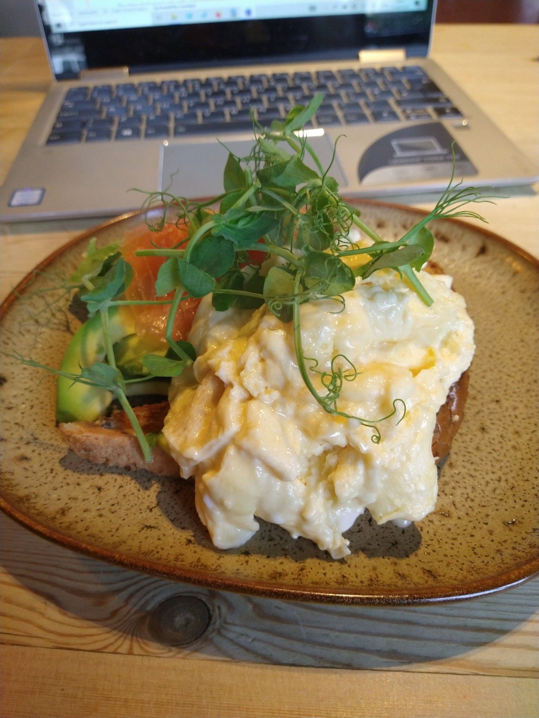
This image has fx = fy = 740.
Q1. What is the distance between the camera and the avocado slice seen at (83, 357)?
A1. approx. 0.285 meters

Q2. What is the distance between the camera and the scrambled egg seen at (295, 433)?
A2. approx. 0.235 meters

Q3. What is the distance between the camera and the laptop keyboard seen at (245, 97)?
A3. approx. 0.474 meters

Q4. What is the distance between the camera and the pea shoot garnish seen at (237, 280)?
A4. approx. 0.264 meters

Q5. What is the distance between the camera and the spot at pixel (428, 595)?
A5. approx. 0.217 meters

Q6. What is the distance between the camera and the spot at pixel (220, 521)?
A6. approx. 0.235 meters

